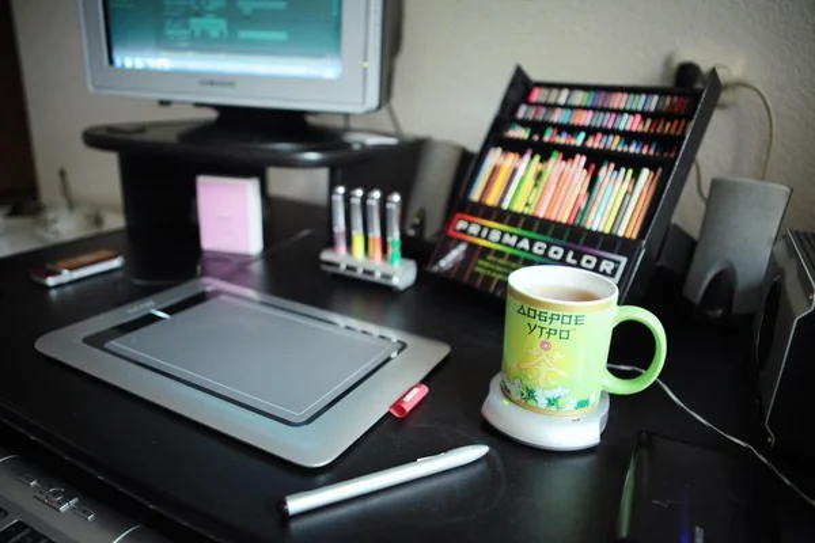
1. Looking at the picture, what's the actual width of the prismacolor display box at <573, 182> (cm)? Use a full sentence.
The prismacolor display box at <573, 182> is approximately 22.5 cm in width.
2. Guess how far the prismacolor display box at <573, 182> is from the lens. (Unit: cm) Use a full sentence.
Looking through the camera, the prismacolor display box at <573, 182> is about 78.1 cm away.
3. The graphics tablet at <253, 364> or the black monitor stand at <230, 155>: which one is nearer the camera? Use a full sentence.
Looking at the graphics tablet at <253, 364> and the black monitor stand at <230, 155>, what sits nearer the lens is the graphics tablet.
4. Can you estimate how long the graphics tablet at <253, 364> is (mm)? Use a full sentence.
Measured end to end, the graphics tablet at <253, 364> is approximately 293 mm.
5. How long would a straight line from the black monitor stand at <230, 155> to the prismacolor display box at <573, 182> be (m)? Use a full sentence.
The black monitor stand at <230, 155> and the prismacolor display box at <573, 182> are 0.342 m apart.
